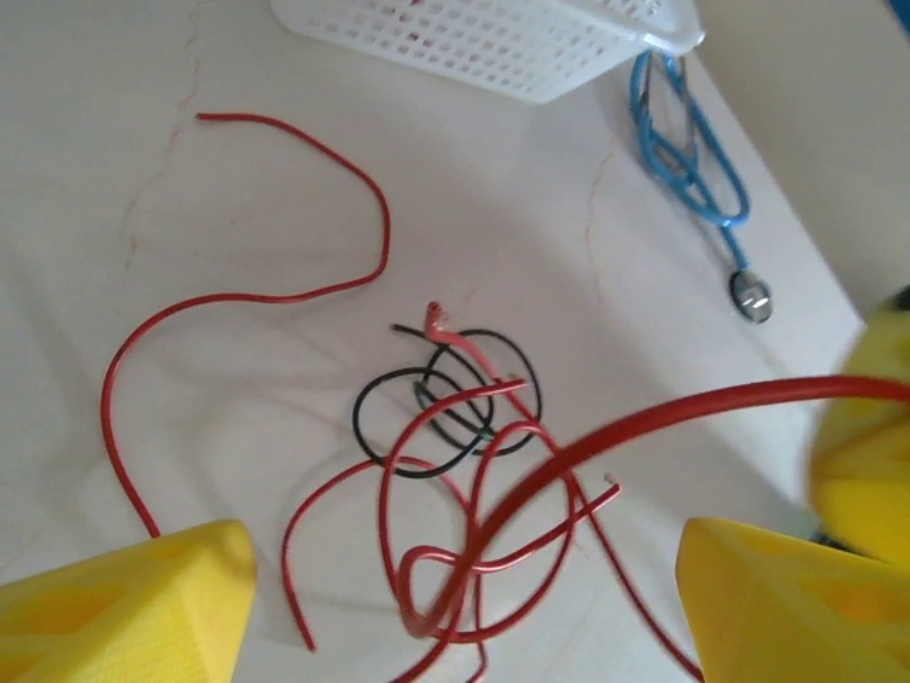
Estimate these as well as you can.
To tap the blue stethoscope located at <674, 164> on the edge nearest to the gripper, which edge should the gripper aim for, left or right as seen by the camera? Left
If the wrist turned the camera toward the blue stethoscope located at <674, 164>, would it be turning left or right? Right
